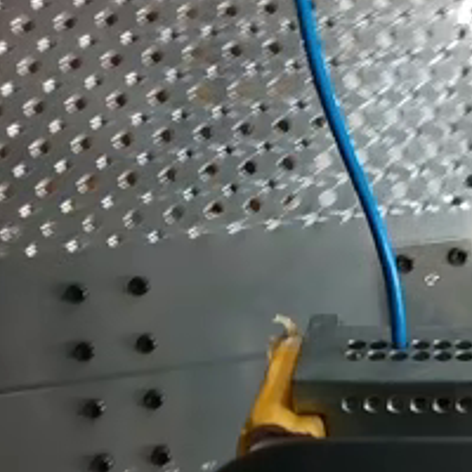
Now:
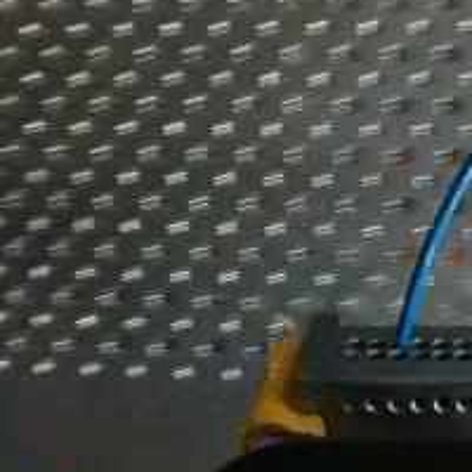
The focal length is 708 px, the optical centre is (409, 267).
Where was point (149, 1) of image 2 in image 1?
out of view
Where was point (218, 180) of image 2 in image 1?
out of view
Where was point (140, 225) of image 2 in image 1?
out of view
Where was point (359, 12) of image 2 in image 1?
out of view
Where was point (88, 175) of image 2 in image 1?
out of view
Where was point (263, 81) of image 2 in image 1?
out of view
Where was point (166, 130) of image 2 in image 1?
out of view
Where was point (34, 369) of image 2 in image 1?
out of view
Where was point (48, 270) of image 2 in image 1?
out of view
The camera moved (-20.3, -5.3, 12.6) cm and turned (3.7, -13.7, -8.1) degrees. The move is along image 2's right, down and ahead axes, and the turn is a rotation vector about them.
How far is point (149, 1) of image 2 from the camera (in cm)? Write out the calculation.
In image 1: out of view, so can't triangulate
Estimated depth: about 28.7 cm
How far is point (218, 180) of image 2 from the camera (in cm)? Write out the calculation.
In image 1: out of view, so can't triangulate
Estimated depth: about 28.6 cm
